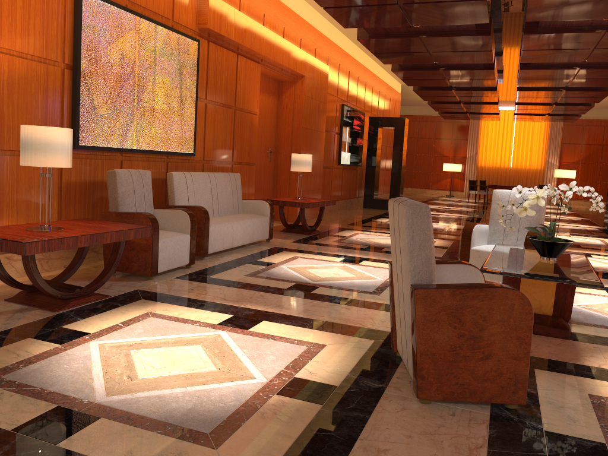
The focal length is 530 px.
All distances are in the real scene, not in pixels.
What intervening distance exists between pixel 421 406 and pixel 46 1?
4324 millimetres

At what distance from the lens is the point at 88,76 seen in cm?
491

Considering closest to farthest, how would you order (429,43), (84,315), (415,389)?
(415,389) → (84,315) → (429,43)

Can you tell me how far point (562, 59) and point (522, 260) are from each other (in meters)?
7.11

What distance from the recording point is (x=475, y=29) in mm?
8266

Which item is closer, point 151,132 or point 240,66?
point 151,132

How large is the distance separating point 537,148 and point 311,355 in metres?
22.9

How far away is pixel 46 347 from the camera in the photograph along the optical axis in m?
2.98

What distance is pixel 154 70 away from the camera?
581 centimetres

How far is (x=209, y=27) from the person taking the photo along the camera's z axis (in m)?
6.58

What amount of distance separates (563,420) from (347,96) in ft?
36.3

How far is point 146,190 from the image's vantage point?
17.1 ft

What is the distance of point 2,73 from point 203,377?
305 cm

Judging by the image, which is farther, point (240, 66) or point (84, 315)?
point (240, 66)

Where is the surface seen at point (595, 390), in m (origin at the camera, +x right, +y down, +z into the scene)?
(1.56, 0.98, 2.82)

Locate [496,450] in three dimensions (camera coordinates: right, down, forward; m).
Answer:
(0.78, 0.99, 2.15)

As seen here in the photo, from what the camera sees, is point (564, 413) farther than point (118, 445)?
Yes

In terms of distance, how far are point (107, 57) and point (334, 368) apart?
3.83 metres

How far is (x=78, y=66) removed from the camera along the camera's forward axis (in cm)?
478

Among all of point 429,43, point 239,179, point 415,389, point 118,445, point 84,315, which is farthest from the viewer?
point 429,43

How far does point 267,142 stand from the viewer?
9671mm

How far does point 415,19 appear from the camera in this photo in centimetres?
760

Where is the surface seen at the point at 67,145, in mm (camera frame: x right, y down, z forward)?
(-1671, -436, 3716)
